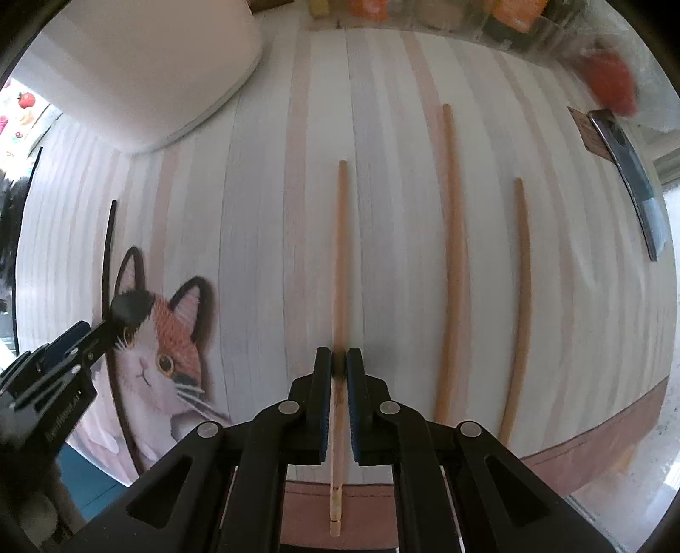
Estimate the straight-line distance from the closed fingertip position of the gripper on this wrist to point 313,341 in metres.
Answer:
0.02

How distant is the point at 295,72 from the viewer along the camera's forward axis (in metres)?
0.13

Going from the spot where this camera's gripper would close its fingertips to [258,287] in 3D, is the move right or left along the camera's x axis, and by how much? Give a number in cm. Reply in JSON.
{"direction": "left", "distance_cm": 4.7}

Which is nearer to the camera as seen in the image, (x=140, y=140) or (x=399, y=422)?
(x=399, y=422)

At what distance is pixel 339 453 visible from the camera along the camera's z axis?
0.13 metres

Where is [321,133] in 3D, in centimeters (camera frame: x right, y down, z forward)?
(-1.1, -9.2, 13.4)

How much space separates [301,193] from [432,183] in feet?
0.24

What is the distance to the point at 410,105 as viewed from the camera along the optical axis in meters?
0.13

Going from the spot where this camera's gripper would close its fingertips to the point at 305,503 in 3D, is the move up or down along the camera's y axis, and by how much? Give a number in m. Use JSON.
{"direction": "down", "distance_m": 0.106}

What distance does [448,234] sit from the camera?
0.441 feet

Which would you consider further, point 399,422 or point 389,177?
point 389,177

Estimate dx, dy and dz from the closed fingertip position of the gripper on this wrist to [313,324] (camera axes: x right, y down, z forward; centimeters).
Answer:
(-1.6, -1.9, 1.0)

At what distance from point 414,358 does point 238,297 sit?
0.10m

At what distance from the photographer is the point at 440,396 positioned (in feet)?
0.44

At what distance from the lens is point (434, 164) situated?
0.427 feet

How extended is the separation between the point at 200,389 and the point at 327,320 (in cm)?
9.7

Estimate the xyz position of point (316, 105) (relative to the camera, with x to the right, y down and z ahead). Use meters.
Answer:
(-0.015, -0.114, 0.132)

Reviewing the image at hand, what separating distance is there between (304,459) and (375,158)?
14.3 centimetres

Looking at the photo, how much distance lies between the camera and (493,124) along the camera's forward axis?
4.98 inches

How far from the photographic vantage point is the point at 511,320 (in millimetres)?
133

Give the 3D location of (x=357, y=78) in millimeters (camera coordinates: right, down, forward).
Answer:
(10, -136, 129)

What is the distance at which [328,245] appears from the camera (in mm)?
139

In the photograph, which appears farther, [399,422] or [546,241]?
[546,241]

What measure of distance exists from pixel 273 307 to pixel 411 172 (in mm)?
106

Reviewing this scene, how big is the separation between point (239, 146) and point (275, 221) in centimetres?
5.7
